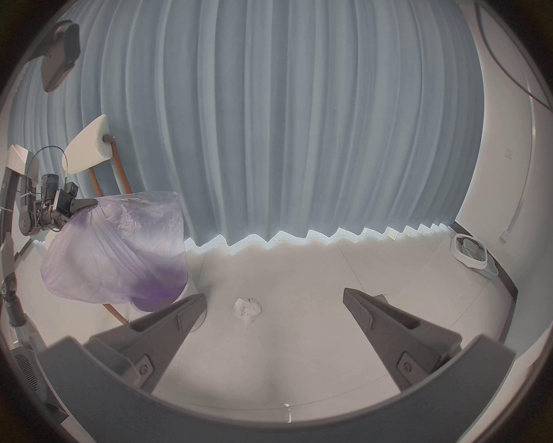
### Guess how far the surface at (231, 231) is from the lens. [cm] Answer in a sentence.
The surface at (231, 231) is at a depth of 77.9 centimetres.

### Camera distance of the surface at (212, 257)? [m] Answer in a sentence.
Seen from the camera, the surface at (212, 257) lies at a depth of 0.780 metres.

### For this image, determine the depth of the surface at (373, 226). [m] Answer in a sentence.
The surface at (373, 226) sits 0.870 metres from the camera.

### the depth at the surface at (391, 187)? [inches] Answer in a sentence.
The surface at (391, 187) has a depth from the camera of 28.4 inches.

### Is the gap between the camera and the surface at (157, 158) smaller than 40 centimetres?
No.

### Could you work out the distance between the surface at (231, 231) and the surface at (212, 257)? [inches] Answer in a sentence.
Measured in 3D, the distance from the surface at (231, 231) to the surface at (212, 257) is 7.4 inches.

